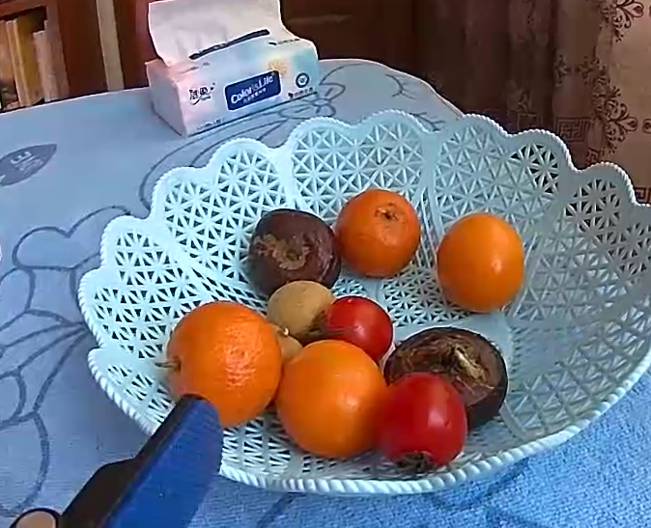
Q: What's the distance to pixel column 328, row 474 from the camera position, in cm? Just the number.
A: 17.2
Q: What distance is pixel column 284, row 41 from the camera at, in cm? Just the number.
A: 47.1
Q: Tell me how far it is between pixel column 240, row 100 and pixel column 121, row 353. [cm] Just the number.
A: 31.1
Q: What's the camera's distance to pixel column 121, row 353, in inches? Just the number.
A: 7.5
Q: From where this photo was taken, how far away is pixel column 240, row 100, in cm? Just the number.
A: 45.9
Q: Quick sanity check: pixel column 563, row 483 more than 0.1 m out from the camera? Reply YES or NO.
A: YES
